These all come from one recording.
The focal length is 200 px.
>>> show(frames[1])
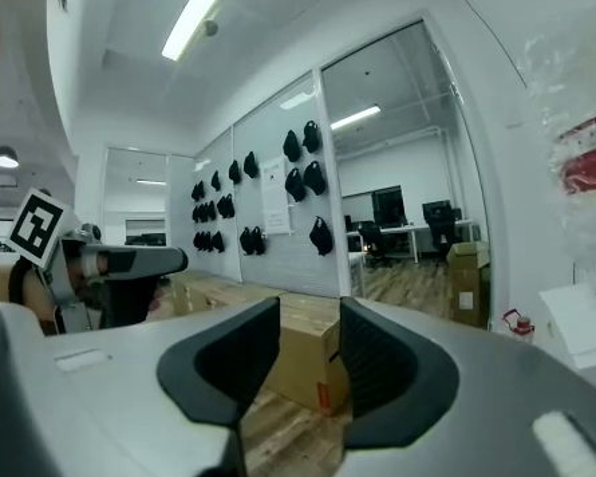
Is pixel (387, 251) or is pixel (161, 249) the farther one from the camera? Pixel (387, 251)
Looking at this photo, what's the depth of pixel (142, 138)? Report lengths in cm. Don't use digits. Two hundred forty-eight centimetres
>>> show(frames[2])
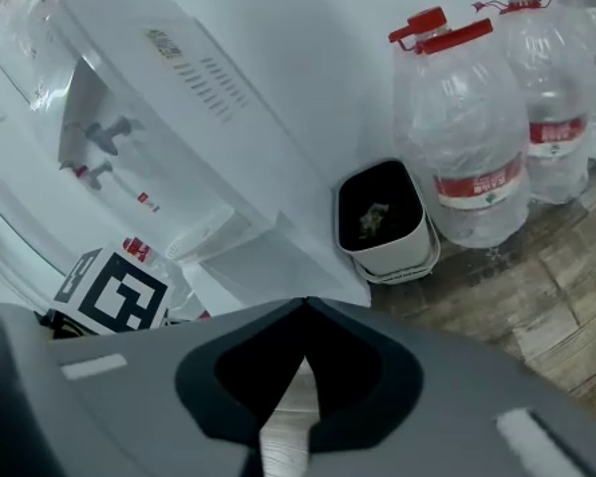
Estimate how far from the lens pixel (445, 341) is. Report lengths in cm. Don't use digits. Six centimetres
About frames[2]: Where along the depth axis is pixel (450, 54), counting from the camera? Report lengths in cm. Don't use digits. Seventeen centimetres
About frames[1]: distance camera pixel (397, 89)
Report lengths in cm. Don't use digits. Two hundred seventy-three centimetres
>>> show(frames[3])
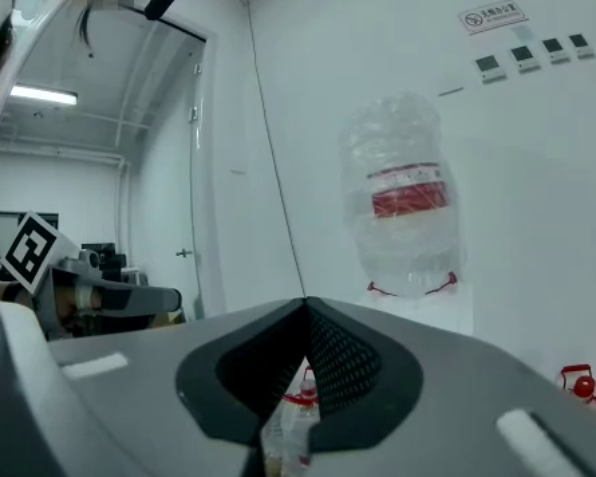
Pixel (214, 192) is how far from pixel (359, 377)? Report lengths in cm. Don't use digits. Ninety-seven centimetres
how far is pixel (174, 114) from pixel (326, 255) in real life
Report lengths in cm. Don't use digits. Two hundred fifty-three centimetres
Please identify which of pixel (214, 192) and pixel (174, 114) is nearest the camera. Pixel (214, 192)
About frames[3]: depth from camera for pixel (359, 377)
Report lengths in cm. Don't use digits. Seven centimetres
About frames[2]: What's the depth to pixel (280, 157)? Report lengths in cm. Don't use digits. Thirty-eight centimetres
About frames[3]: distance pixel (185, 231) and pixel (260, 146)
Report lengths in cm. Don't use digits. One hundred sixteen centimetres
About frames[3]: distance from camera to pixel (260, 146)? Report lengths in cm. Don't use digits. Ninety-six centimetres
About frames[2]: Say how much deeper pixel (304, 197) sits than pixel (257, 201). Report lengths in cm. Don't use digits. Thirteen centimetres
